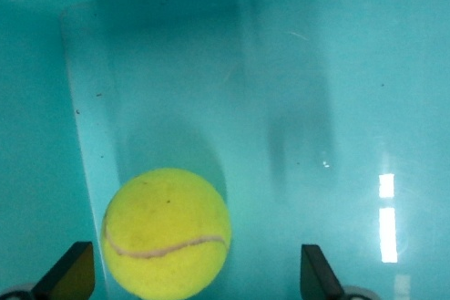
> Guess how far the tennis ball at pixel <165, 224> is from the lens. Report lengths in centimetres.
Close to 15.2 cm.
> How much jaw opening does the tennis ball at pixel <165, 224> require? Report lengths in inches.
Maybe 2.4 in.
